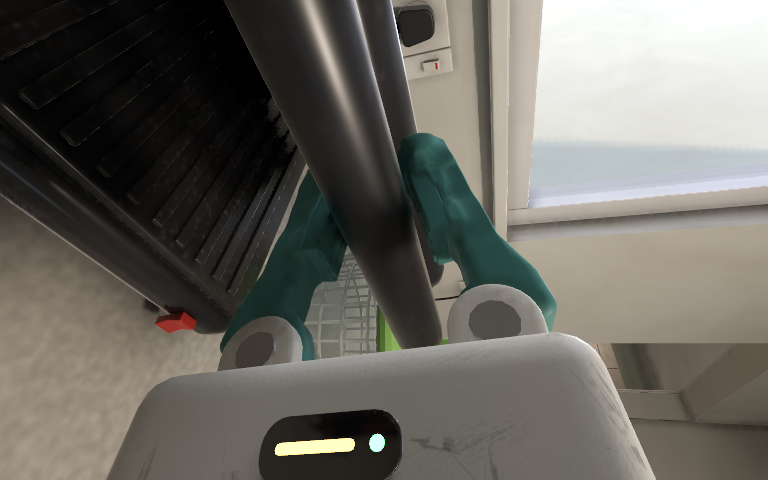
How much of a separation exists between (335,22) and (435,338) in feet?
0.394

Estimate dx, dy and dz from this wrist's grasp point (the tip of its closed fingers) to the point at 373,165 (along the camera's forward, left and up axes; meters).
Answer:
(-0.043, 0.001, -0.007)

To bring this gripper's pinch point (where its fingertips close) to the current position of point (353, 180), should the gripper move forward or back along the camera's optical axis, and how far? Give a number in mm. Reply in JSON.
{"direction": "back", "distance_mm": 43}

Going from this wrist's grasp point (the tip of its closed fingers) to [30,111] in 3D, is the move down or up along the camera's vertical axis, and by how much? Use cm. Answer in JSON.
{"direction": "up", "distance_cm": 2.8}

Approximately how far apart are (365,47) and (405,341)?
0.353 ft

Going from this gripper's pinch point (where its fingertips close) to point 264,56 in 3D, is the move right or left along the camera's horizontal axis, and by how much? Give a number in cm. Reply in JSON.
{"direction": "left", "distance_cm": 1.9}

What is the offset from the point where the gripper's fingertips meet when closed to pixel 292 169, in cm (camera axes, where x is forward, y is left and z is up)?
(22.1, 9.0, 4.6)

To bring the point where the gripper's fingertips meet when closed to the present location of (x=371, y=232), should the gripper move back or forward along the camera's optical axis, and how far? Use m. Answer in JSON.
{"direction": "back", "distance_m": 0.030}

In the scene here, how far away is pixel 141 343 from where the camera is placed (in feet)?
0.772

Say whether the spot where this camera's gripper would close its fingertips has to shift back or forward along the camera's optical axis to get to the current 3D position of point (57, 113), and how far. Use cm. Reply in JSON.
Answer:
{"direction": "forward", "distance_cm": 2.9}

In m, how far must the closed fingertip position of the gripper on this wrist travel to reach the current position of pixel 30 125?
0.146

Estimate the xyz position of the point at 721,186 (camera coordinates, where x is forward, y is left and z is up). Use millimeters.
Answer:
(699, -688, 109)

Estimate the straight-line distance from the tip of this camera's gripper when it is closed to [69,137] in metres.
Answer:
0.141

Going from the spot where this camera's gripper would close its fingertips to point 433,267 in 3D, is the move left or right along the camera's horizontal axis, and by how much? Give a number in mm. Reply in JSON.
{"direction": "right", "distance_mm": 33}

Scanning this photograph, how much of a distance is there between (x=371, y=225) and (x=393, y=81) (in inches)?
2.81

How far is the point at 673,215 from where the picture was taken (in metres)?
0.746

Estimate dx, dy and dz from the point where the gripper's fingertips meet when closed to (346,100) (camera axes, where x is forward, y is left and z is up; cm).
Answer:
(-5.5, 0.6, 0.3)

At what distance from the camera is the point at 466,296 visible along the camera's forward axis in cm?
7.0

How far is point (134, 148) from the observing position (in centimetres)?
17.9

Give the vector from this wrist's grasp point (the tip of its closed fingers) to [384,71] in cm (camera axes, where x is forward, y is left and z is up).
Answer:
(0.7, -0.2, 3.8)
